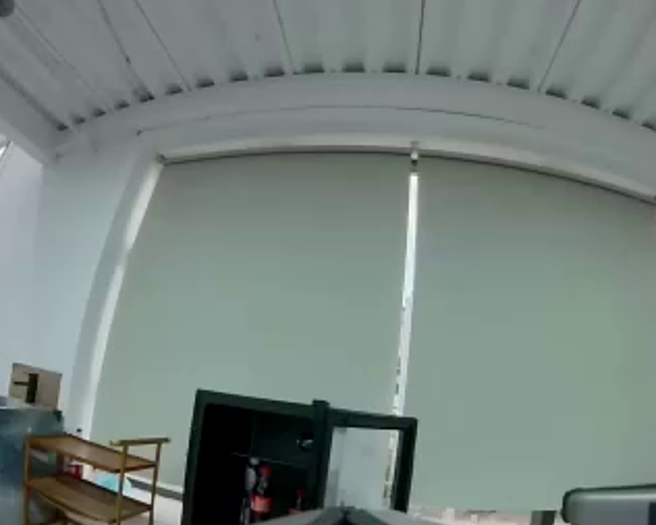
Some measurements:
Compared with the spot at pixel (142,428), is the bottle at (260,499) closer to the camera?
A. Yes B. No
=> A
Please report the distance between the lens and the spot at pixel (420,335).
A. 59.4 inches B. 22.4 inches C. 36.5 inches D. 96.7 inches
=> A
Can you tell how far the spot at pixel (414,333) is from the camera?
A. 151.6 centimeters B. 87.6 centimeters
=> A
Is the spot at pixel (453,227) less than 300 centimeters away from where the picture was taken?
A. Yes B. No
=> A
